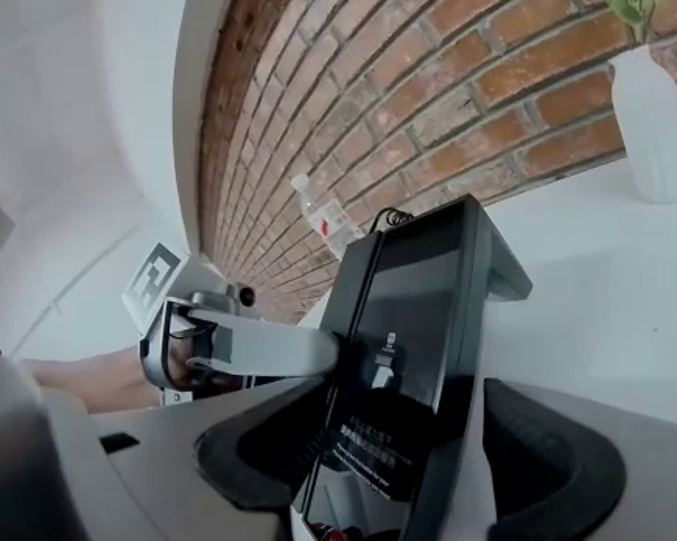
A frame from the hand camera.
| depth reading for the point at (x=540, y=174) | 239 mm |
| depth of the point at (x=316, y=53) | 354 mm |
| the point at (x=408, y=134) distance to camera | 347 mm |
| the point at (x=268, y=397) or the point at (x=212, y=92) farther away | The point at (x=212, y=92) |
